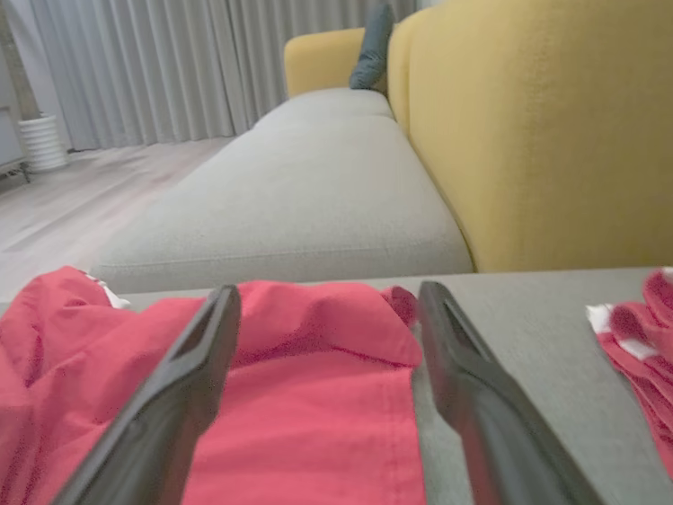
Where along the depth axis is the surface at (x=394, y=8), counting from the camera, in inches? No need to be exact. The camera is 131 inches from the surface at (x=394, y=8).
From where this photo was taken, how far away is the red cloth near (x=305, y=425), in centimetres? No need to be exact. The red cloth near (x=305, y=425) sits about 23 centimetres away.
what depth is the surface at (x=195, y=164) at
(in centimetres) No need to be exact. It's about 283 centimetres away.
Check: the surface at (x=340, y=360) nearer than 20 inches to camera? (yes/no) Yes.
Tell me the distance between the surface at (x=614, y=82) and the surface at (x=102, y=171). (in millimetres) Looks like 3152 millimetres.
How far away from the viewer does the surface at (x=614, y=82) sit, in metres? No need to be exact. About 0.43 metres.
